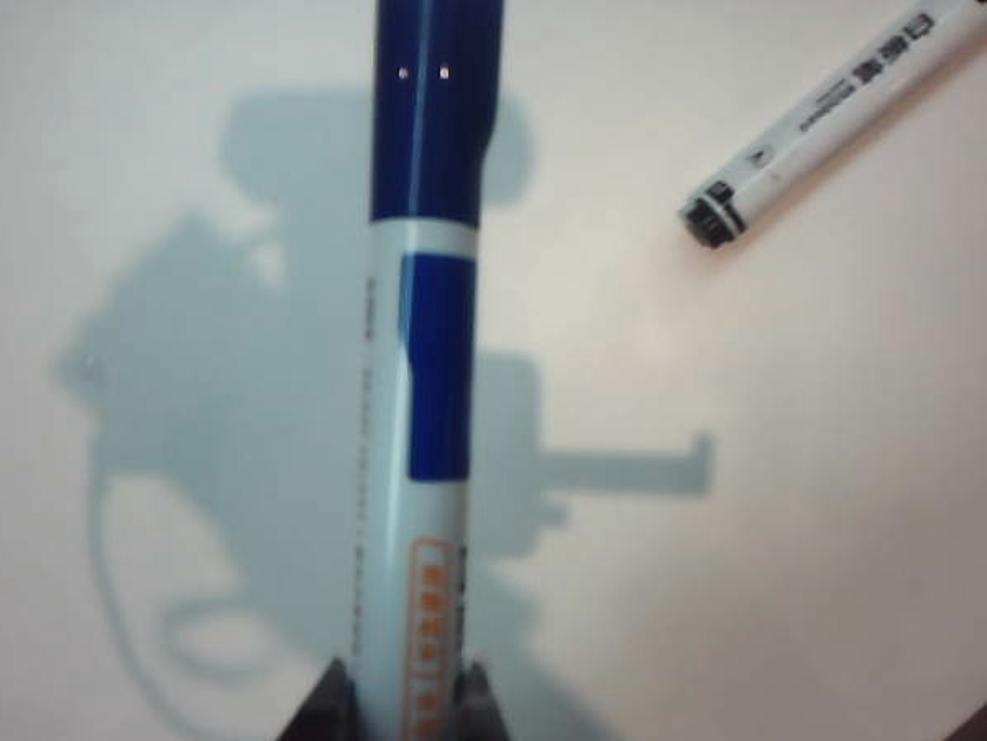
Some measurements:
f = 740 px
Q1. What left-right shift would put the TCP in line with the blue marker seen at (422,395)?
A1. right: 3 millimetres

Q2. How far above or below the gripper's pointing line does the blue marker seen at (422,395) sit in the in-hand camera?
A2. up: 39 millimetres

